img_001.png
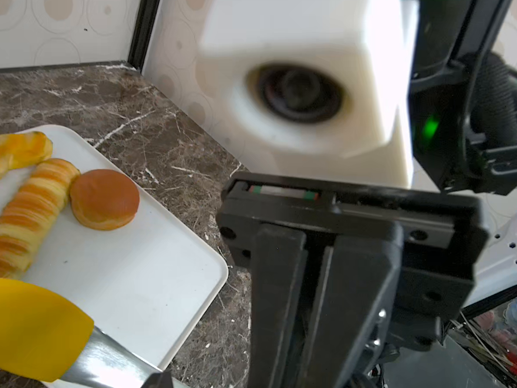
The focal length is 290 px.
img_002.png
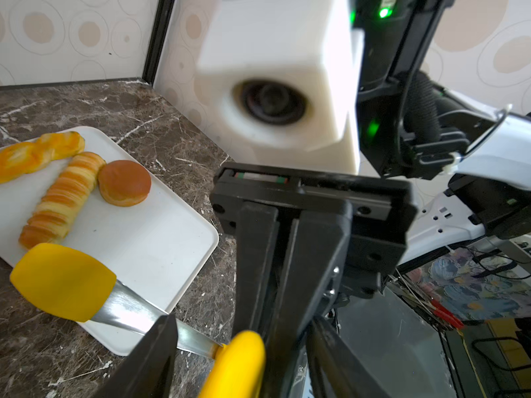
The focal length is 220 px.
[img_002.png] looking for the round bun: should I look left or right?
left

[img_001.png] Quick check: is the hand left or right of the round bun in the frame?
right

